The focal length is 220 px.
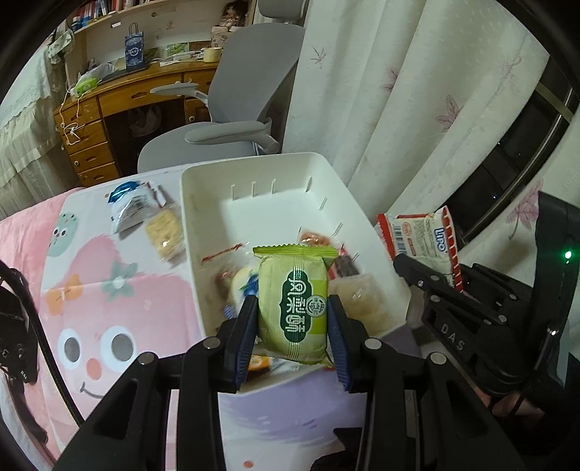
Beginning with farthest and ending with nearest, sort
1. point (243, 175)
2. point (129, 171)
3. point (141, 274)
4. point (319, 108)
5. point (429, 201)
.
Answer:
point (129, 171), point (319, 108), point (243, 175), point (141, 274), point (429, 201)

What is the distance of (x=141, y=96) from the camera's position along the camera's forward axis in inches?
29.59

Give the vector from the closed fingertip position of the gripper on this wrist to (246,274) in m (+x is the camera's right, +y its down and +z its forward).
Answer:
(-0.048, -0.003, 0.117)

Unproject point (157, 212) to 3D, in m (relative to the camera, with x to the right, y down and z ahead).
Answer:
(-0.224, -0.057, 0.328)

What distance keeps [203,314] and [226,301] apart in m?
0.061

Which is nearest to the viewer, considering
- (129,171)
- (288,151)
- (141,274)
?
(141,274)

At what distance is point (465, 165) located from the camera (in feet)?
0.609

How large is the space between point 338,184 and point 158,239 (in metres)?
0.298

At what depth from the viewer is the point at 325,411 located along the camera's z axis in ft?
0.762

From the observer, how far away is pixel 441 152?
21.1 cm

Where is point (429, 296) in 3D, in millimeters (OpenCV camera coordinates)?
(84, 31, 112)

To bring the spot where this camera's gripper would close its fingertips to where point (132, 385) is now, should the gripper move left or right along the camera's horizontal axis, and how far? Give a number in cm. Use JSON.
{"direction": "left", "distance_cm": 5.2}

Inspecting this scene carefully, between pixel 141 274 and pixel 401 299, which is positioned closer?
pixel 401 299

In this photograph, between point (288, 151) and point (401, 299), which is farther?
point (288, 151)

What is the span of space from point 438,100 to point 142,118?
5.469ft

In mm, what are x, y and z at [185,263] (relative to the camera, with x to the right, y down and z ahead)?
(-158, 27, 315)

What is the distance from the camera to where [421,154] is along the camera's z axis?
0.282m

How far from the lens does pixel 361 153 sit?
38.4 cm

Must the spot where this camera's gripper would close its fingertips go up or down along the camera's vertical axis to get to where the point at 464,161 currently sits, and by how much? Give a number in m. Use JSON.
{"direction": "up", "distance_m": 0.133}

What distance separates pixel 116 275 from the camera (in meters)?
0.277

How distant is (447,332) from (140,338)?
33.6cm

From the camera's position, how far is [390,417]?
0.042m

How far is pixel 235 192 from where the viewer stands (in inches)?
15.03

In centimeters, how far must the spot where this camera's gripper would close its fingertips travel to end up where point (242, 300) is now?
10.6

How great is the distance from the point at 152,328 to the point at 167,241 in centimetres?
12.9

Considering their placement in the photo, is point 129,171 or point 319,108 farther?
point 129,171
